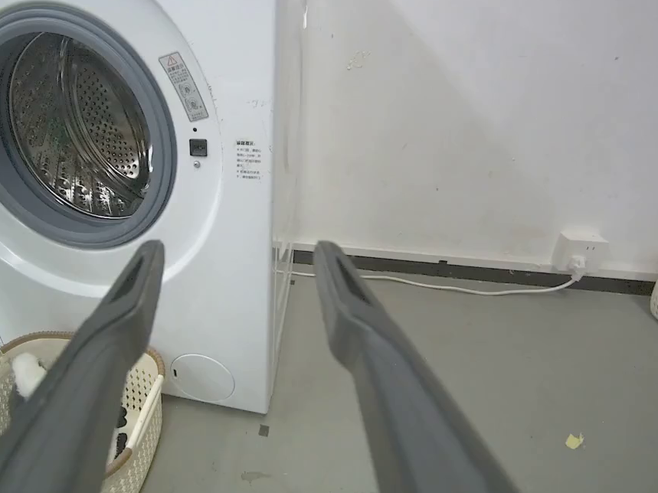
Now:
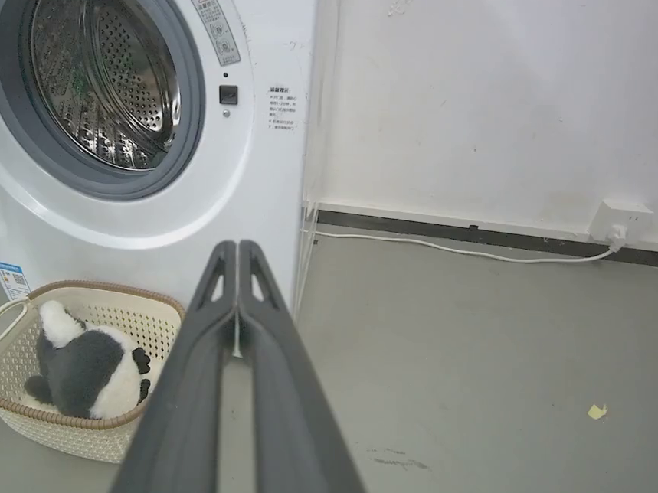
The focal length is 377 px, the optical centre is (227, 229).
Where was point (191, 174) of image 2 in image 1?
[165, 222]
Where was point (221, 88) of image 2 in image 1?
[191, 141]
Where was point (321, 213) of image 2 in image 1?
[296, 254]
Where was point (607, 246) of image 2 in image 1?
[570, 275]
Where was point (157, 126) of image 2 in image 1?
[134, 174]
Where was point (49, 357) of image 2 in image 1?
[21, 413]
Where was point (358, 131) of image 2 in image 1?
[327, 174]
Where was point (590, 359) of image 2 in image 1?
[563, 387]
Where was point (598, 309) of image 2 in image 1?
[567, 337]
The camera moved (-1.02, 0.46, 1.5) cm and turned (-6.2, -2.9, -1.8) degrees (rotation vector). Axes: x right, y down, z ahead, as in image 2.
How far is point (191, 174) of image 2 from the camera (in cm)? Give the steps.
Same point in image 1: (165, 222)
Lens distortion: small
With the camera's turn undone = (165, 222) rotated by (6.2, 2.9, 1.8) degrees = (185, 179)
Parallax in x = 185 - 191 = -6 px, too small to triangulate
Depth ≈ 51.6 cm
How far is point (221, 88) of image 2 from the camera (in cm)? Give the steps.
Same point in image 1: (191, 141)
Lens distortion: small
With the camera's turn undone = (191, 141) rotated by (6.2, 2.9, 1.8) degrees = (213, 96)
Parallax in x = 213 - 221 = -8 px, too small to triangulate
Depth ≈ 44.1 cm
